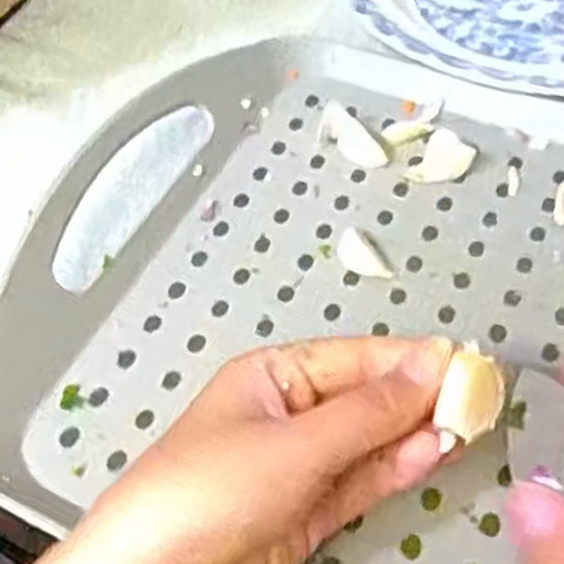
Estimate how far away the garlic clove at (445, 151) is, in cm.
41.7
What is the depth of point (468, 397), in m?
0.250
